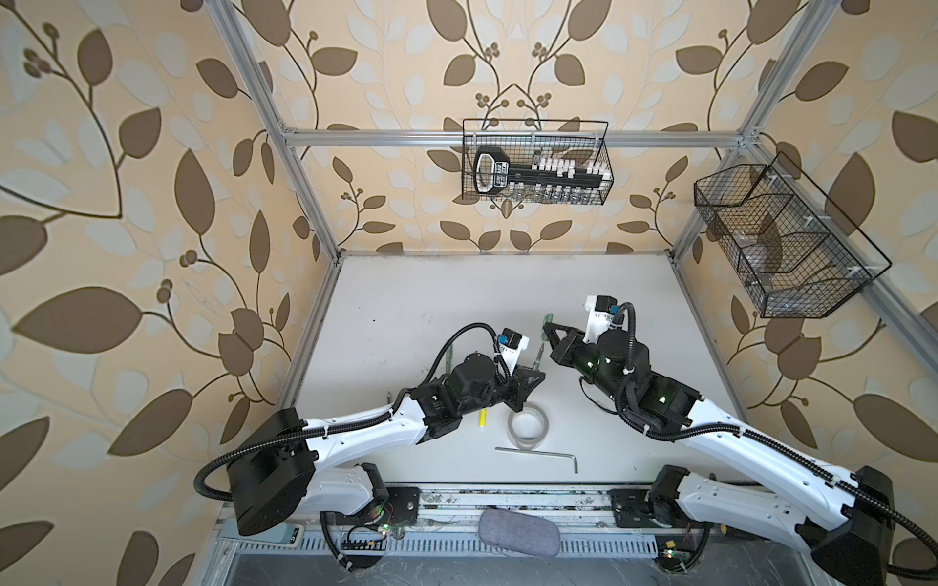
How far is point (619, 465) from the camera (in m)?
0.81
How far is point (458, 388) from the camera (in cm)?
58.2
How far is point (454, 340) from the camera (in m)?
0.73
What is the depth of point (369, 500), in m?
0.63
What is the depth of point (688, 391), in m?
0.53
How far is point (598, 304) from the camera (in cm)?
64.7
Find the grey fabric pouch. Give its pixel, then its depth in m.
(521, 533), 0.692 m
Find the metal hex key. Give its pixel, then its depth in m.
(540, 452), 0.827 m
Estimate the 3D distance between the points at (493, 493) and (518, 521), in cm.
9.0
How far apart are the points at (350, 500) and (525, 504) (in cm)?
36.8
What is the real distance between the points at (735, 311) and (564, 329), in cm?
63.1
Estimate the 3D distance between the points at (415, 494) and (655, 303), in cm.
84.2
